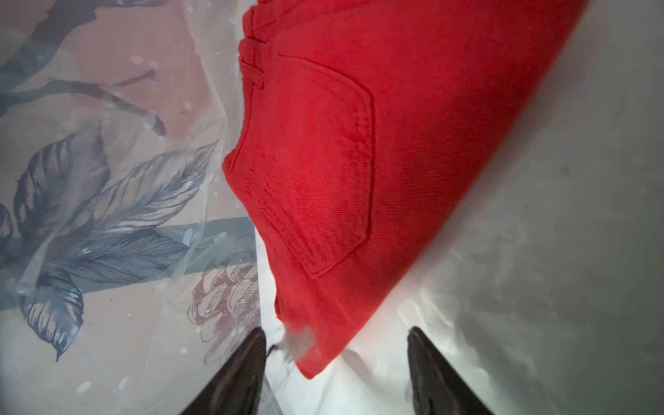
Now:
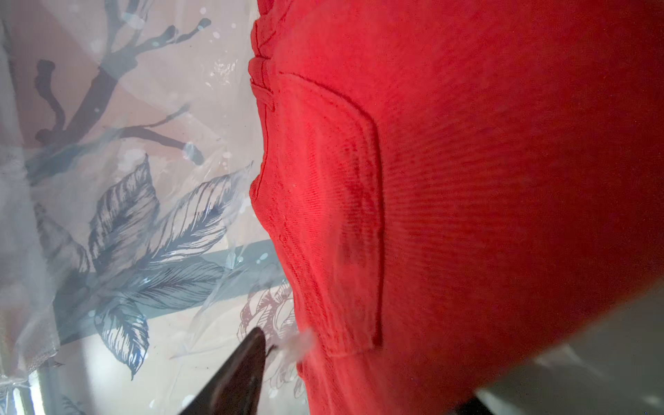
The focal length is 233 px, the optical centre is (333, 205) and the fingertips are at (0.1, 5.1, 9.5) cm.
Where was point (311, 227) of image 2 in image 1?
[299, 182]
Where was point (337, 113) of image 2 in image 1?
[342, 88]
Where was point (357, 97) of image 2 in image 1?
[359, 77]
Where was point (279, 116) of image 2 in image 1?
[270, 93]
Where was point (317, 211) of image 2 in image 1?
[310, 167]
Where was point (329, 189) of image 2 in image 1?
[328, 142]
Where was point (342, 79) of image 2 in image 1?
[348, 65]
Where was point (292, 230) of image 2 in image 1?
[273, 193]
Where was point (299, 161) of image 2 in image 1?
[291, 129]
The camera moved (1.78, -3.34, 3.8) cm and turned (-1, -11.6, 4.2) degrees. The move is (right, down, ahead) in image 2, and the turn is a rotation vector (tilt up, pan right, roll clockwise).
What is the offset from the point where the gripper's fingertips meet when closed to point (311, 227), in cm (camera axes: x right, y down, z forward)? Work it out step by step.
Same point in image 1: (299, 182)
Lens distortion: small, but non-square pixels can throw off triangulation
Depth by eye ≈ 13.6 cm
Right of the camera = (x − centre x) × depth ÷ focal length = (311 − 333) × 13.6 ÷ 233 = -1.3 cm
Down from the camera = (y − centre y) × depth ÷ focal length = (227 − 205) × 13.6 ÷ 233 = 1.3 cm
Offset = (right, down, depth) − fingertips = (-1.3, 1.3, 13.6) − (0.1, 5.1, 9.5) = (-1.4, -3.8, 4.1) cm
Between the fingers? no
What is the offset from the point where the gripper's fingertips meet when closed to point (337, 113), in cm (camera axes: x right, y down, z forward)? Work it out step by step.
Same point in image 1: (342, 88)
Lens distortion: small, but non-square pixels can throw off triangulation
Depth by eye ≈ 9.5 cm
Right of the camera ≈ 0.2 cm
Down from the camera ≈ -3.5 cm
Offset = (right, down, depth) − fingertips = (0.2, -3.5, 9.5) − (0.1, 5.1, 9.5) = (0.1, -8.6, 0.0) cm
Between the fingers? no
